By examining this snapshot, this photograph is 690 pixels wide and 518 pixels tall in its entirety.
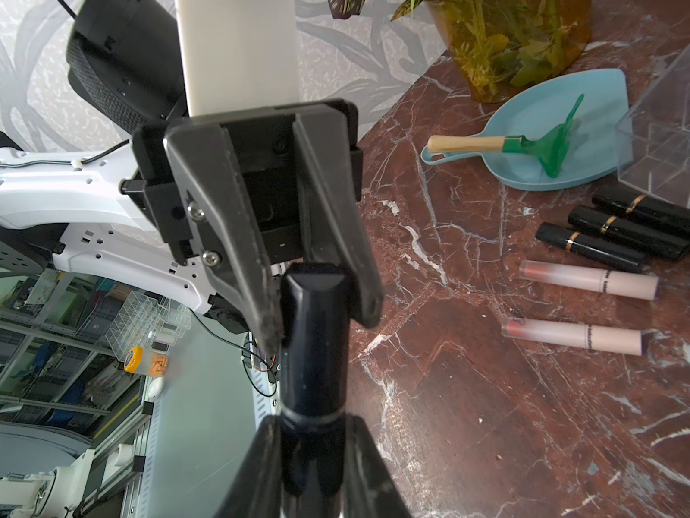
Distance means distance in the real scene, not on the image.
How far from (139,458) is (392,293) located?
0.684 m

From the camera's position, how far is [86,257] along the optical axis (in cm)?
31.0

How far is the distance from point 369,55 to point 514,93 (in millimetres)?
309

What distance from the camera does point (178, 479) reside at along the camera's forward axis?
517mm

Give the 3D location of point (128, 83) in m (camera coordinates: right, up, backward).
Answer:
(-0.123, 0.093, -0.151)

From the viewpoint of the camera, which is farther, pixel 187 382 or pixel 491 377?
pixel 187 382

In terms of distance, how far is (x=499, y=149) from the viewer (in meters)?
0.384

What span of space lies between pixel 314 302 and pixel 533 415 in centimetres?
29.4

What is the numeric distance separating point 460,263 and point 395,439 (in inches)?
8.14

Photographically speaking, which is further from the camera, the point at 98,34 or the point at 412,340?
the point at 412,340

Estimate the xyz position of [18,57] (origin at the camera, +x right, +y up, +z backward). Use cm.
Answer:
(-54.1, 31.3, -42.1)

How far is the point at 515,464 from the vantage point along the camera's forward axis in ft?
0.883

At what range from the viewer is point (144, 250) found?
357mm

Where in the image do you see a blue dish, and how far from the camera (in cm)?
(534, 130), 39.7 cm

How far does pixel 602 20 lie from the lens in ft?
1.350

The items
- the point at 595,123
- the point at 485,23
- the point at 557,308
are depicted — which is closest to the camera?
the point at 557,308

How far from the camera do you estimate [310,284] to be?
0.072m

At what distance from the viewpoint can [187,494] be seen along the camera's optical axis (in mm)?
485
